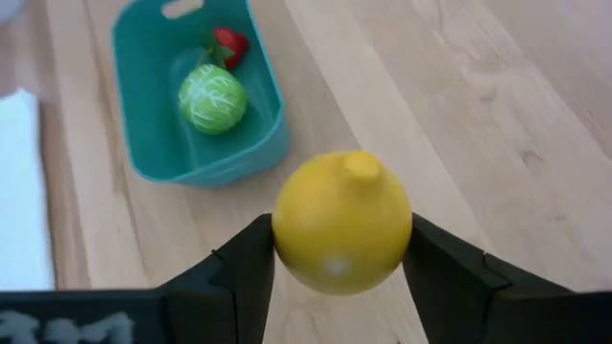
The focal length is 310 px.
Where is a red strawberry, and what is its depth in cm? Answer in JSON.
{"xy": [232, 41], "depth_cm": 24.7}
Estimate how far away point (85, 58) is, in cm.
30.6
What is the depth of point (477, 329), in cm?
6.3
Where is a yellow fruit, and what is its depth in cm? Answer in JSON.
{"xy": [342, 213], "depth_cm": 8.1}
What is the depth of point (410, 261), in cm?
9.2
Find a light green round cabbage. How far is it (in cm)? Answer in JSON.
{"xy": [211, 94], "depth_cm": 22.0}
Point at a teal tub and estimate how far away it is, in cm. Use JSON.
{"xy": [184, 157], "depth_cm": 24.7}
